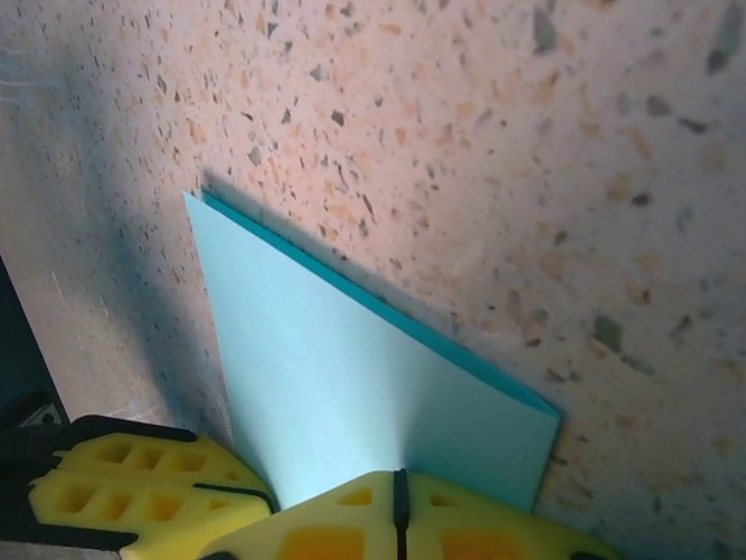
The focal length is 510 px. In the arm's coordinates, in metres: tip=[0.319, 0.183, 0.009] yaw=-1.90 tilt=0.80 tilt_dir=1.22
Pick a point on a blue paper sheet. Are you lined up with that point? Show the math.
Blue paper sheet: pixel (345, 389)
Spot straight below the gripper: (411, 491)
Error right in the image ~ -0.017 m
Error up in the image ~ 0.015 m
Image right, in the arm's axes = (cos(yaw), sin(yaw)) = (cos(-1.90), sin(-1.90)) = (-0.323, -0.946)
Image up, in the arm's axes = (-sin(yaw), cos(yaw)) = (0.946, -0.323)
Move = error right * image right + error up * image up = -0.017 * (-0.323, -0.946) + 0.015 * (0.946, -0.323) = (0.020, 0.011) m
New position = tip + move = (0.319, 0.183) + (0.020, 0.011) = (0.339, 0.194) m
Distance to move = sqrt(0.020**2 + 0.011**2) = 0.023 m
Lined up (within 0.02 m)? 0.023 >= 0.02, so no
